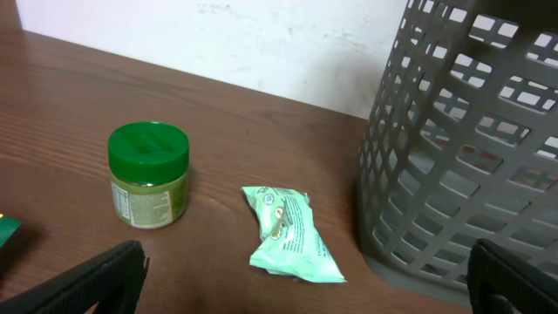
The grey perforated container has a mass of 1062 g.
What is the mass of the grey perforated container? The mass of the grey perforated container is 1062 g.
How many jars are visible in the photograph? One jar
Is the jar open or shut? The jar is shut.
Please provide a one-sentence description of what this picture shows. A brown wooden surface holds a small jar, a pale green and white packet and a grey perforated plastic container, with dark gripper fingers visible at the lower edges.
Robot, how far are your fingertips from the green-lidded jar near (149, 174) in centimetres? Round it. Spell it out. Seventeen centimetres
